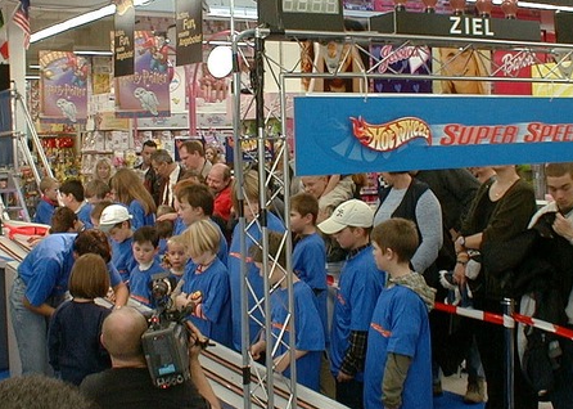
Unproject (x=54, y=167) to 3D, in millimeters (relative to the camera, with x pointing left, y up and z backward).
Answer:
(5017, 791, -17939)

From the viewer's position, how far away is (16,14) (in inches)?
485

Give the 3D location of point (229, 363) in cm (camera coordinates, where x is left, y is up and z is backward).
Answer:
(31, -87, -462)

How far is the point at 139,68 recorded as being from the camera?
1306 cm

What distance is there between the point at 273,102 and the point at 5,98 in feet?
15.1

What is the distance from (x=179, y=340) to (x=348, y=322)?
214 centimetres

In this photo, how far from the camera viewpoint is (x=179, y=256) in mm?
5573

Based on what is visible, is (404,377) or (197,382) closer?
(197,382)

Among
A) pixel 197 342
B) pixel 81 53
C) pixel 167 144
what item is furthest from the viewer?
pixel 81 53

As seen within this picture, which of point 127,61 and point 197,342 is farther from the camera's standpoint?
point 127,61

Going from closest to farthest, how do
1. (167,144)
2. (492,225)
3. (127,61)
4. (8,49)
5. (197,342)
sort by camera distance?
1. (197,342)
2. (492,225)
3. (127,61)
4. (8,49)
5. (167,144)

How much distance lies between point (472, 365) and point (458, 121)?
2.98 m

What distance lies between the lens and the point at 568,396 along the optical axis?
5274 millimetres

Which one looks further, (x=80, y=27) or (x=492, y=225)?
(x=80, y=27)

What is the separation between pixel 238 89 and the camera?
151 inches

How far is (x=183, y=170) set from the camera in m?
9.61

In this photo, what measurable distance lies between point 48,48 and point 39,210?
13.3 m

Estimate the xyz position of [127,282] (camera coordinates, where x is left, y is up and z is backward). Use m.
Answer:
(1.19, -0.58, -6.25)

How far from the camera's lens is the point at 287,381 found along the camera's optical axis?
3972 mm

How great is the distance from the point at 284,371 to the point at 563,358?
177 centimetres

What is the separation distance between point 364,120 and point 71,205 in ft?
17.3

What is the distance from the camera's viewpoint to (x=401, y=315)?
4192 mm

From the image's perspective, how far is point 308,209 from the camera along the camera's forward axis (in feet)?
17.5
